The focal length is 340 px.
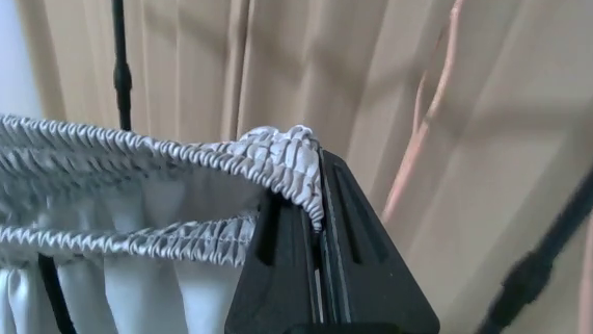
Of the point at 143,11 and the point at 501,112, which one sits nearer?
the point at 501,112

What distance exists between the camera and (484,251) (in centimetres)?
63.4

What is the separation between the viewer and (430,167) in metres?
0.618

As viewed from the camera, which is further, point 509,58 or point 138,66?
point 138,66

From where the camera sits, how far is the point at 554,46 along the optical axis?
47.2 centimetres

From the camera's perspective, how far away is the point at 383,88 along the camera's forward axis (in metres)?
0.626

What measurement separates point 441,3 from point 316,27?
223 mm

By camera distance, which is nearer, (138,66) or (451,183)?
(451,183)

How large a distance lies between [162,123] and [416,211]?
2.423ft

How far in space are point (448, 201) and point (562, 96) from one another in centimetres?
23.1

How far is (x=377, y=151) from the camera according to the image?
0.697 metres

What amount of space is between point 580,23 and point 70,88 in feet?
4.459

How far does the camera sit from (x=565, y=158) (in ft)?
1.671

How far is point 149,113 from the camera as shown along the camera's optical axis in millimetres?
956

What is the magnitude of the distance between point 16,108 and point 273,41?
143.4 centimetres

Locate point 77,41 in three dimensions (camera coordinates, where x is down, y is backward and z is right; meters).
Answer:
(-0.385, -1.007, -0.671)

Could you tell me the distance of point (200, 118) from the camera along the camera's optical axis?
82.6 cm

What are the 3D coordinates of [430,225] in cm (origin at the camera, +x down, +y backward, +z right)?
(11.1, -64.8, 25.4)

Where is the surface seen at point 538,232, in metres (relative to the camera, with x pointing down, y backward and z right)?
(0.110, -0.575, 0.407)

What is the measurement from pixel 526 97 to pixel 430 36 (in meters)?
0.171

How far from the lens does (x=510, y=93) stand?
51.3cm
